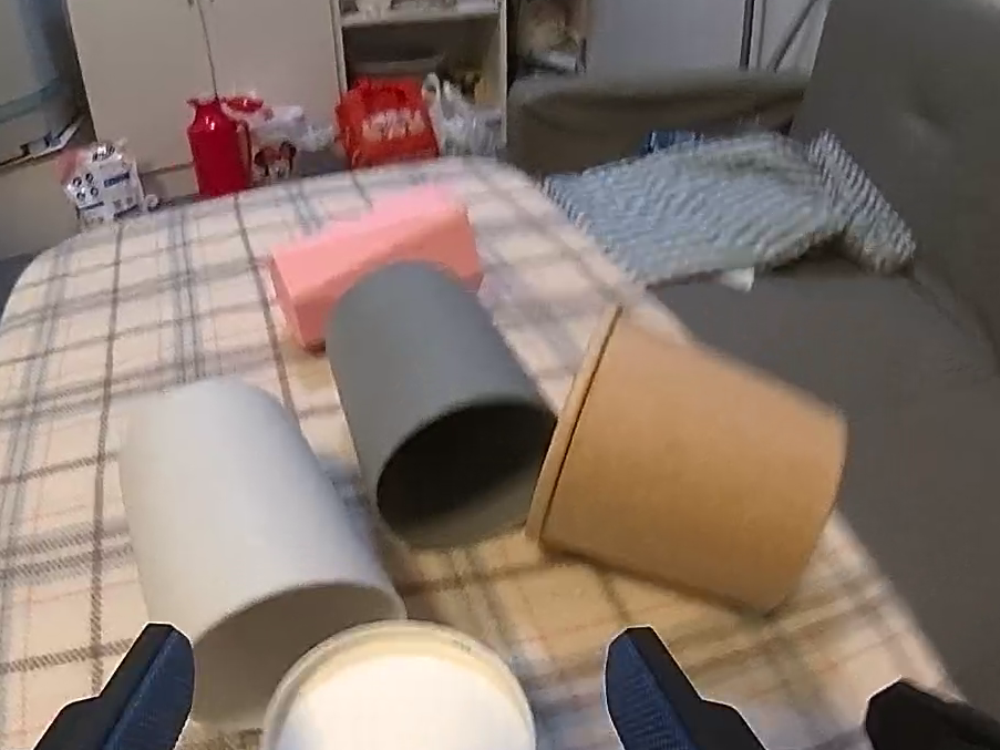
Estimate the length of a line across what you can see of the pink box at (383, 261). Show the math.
Physical size ≈ 10.1 cm
Edge pixels: (278, 300), (472, 229)
Size in the image = √((472 - 278)² + (300 - 229)²) = 207 px
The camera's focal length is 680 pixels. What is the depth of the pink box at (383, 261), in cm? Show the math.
Depth = focal length × physical size / size in the image = 680 × 10.1 / 207 = 33.2 cm
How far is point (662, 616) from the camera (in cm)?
22.6
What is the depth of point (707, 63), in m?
1.315
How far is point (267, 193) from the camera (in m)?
0.501
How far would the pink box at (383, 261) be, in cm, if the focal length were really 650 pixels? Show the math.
Depth = focal length × physical size / size in the image = 650 × 10.1 / 207 = 31.7 cm
